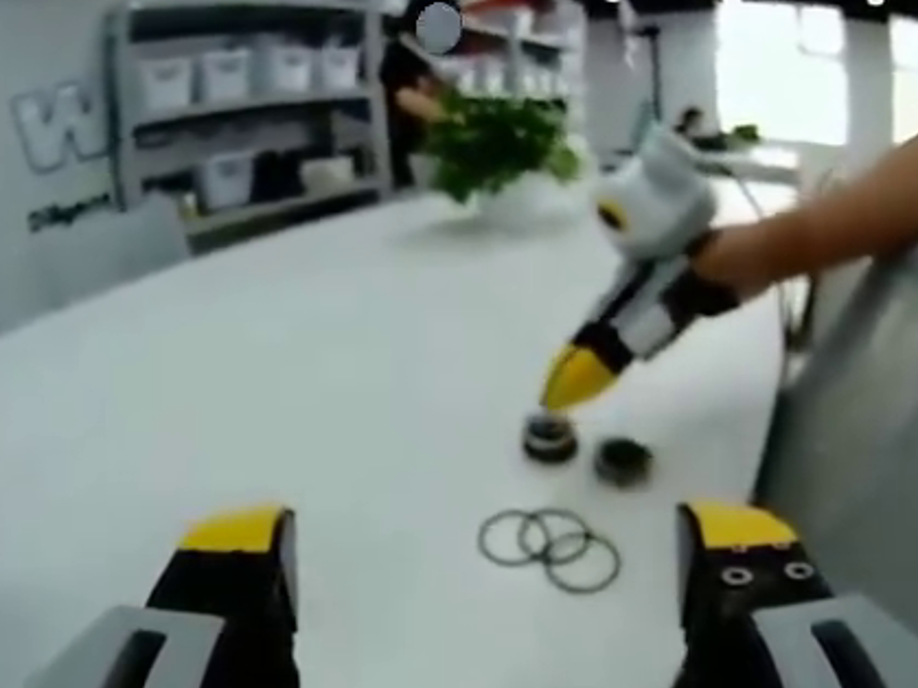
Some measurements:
the potted plant near (496, 141) physical width - 33cm
the potted plant near (496, 141) depth (from camera) - 90cm
